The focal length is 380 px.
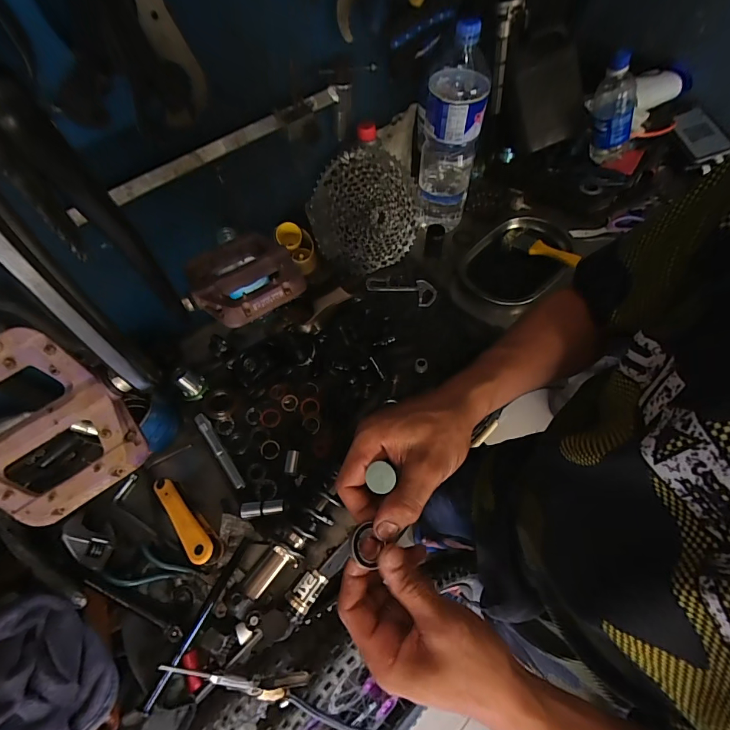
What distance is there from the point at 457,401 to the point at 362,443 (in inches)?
3.21

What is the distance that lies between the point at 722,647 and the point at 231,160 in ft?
2.080

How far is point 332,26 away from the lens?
1.706ft

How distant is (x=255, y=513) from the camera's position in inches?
19.65

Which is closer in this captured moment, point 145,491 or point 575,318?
point 575,318

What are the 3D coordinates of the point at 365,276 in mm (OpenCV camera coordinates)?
(3, -162, 710)

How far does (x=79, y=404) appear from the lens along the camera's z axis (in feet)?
0.778

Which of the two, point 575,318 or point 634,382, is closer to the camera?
point 634,382

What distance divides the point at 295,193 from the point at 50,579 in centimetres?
58.3

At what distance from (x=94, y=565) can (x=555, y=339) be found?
0.581 m

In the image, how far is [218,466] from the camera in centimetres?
54.1

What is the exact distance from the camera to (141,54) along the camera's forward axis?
1.262 ft

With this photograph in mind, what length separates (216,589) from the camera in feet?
1.529

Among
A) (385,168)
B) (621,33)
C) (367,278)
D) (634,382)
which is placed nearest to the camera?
(634,382)

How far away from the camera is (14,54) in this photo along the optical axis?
1.060 feet

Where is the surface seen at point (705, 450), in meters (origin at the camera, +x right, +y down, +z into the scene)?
(0.180, 0.046, 0.198)

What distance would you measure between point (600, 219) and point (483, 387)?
1.981 ft

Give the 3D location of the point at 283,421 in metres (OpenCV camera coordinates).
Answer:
(-0.122, 0.086, 0.581)

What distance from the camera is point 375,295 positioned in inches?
26.80

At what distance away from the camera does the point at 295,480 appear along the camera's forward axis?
533 millimetres

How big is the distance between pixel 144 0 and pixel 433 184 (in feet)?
1.630

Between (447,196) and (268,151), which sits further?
(447,196)

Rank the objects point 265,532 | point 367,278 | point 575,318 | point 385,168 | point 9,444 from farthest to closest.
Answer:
point 367,278 → point 385,168 → point 265,532 → point 575,318 → point 9,444
